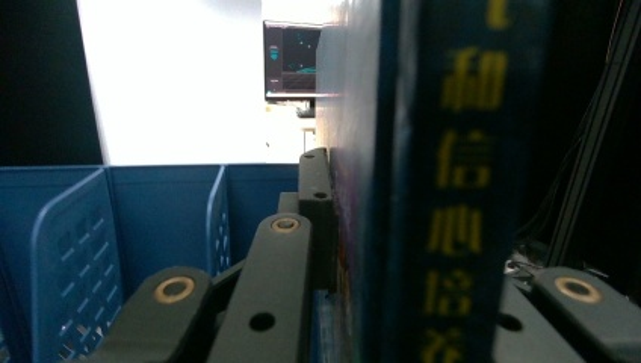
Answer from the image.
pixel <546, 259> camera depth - 1.42 metres
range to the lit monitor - 1.57 metres
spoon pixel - not visible
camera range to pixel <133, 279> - 0.26 metres
